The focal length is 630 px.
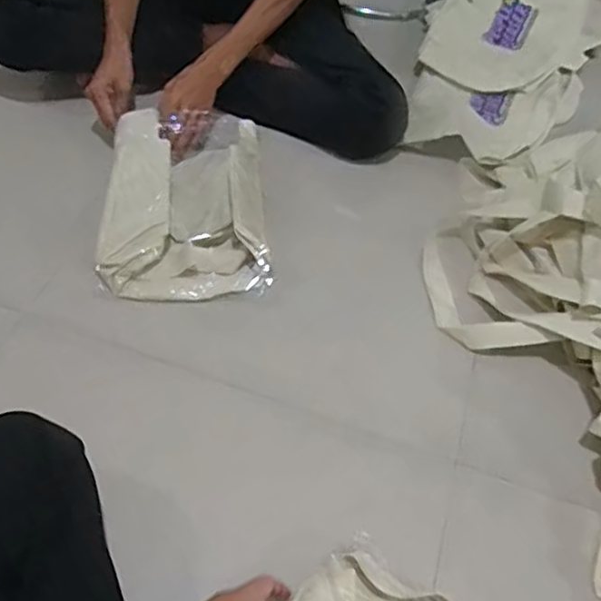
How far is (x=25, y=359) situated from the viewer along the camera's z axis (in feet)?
2.545

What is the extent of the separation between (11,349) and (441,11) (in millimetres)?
1003

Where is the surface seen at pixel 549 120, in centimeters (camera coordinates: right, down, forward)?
(42.0, -30.5, 115.5)

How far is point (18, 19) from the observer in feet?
3.383

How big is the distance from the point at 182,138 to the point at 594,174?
575 millimetres

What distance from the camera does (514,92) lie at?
47.41 inches

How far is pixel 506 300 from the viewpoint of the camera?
2.994 ft

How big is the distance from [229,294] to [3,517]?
1.361ft

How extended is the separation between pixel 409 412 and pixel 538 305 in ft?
0.872

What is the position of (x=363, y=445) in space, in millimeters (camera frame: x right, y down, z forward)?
(70, 165, 724)

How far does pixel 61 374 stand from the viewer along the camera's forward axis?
2.511 feet

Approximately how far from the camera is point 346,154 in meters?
1.066

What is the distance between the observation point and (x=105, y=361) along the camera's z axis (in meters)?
0.786

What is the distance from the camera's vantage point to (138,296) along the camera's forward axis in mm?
845

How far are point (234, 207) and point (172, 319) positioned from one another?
0.654 ft

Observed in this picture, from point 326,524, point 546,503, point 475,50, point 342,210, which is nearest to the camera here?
point 326,524

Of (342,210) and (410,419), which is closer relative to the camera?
(410,419)

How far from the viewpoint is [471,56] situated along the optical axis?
4.030 ft

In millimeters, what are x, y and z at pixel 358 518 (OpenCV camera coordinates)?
(60, 232, 673)

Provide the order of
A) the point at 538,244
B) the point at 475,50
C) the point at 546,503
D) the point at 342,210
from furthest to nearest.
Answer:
the point at 475,50, the point at 342,210, the point at 538,244, the point at 546,503

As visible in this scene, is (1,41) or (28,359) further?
(1,41)

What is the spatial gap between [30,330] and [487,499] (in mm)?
599
